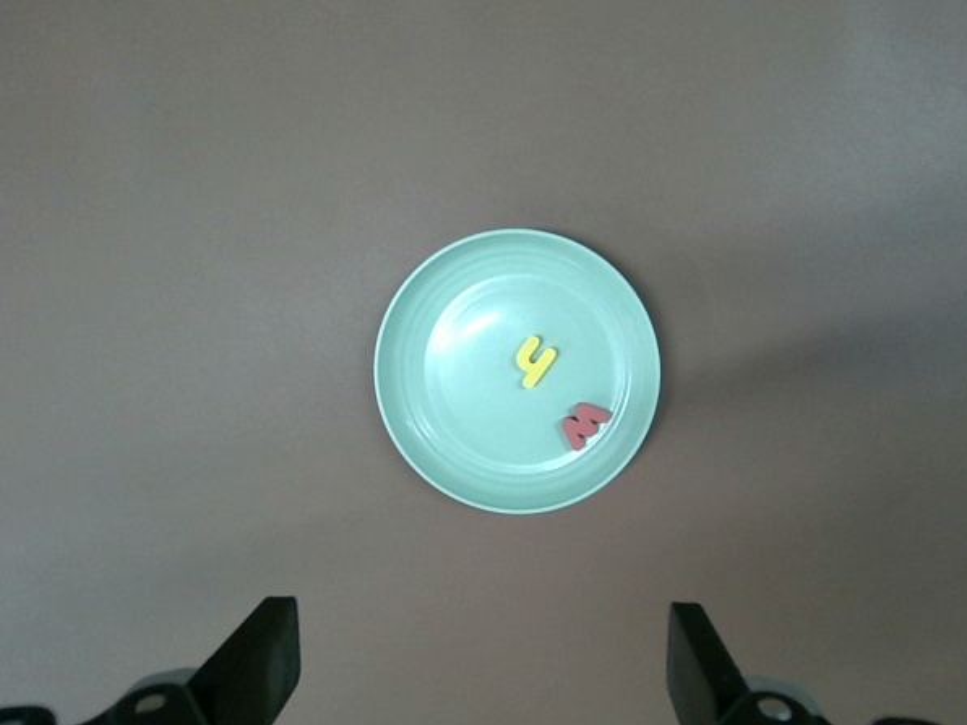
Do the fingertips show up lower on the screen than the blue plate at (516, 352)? Yes.
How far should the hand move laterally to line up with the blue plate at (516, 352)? Around 0.4cm right.
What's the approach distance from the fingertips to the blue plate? Approx. 29.4cm.
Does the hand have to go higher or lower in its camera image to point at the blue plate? It has to go up to point at the blue plate.
